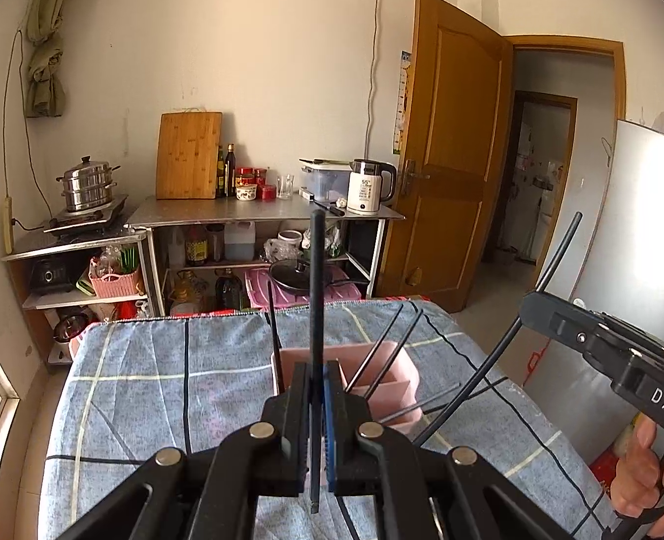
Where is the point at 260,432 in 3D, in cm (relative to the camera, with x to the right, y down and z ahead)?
(-1.9, 4.5, 7.4)

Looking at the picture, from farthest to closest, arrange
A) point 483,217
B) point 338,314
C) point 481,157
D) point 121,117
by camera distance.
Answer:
point 483,217, point 481,157, point 121,117, point 338,314

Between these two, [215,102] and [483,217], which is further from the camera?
[483,217]

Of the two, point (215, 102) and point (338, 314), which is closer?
point (338, 314)

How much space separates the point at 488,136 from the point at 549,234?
4.799 feet

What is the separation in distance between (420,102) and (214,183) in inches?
42.63

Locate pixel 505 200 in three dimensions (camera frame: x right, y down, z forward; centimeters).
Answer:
(199.9, -82.1, 303.3)

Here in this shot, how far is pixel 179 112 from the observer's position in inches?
47.77

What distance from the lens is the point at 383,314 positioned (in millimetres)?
643

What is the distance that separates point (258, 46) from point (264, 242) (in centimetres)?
107.9

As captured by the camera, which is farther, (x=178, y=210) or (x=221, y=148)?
(x=221, y=148)

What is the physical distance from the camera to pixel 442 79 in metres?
1.25

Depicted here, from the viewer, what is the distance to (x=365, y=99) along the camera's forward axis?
1.53m

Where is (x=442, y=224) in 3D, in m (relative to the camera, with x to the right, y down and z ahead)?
(0.634, -0.269, 1.657)

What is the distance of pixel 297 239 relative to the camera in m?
1.60

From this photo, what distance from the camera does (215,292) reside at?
63.40 inches

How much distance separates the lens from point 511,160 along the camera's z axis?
2.85m

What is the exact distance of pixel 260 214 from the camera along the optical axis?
119.9 centimetres

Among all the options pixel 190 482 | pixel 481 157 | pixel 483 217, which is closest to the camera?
pixel 190 482

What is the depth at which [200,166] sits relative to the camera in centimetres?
131.2

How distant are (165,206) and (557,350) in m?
1.73

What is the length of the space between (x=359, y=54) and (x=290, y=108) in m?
0.53

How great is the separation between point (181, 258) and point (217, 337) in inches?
41.10
